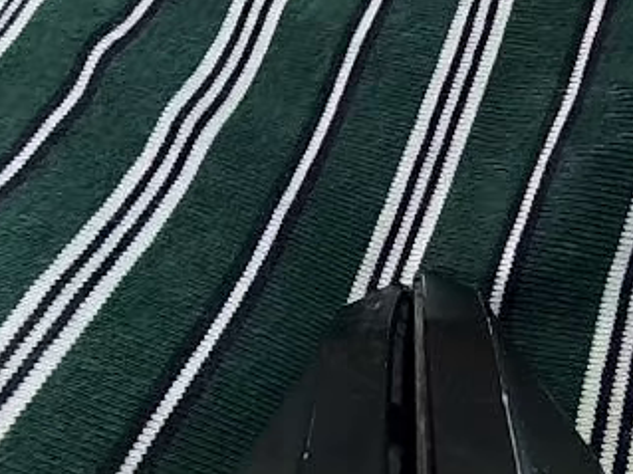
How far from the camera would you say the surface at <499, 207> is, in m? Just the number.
0.099
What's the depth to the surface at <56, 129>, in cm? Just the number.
11.8
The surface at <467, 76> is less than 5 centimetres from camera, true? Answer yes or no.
no
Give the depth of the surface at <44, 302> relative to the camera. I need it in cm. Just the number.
10.3
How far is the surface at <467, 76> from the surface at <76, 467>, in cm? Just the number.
9.2
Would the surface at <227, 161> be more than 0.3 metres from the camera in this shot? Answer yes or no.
no
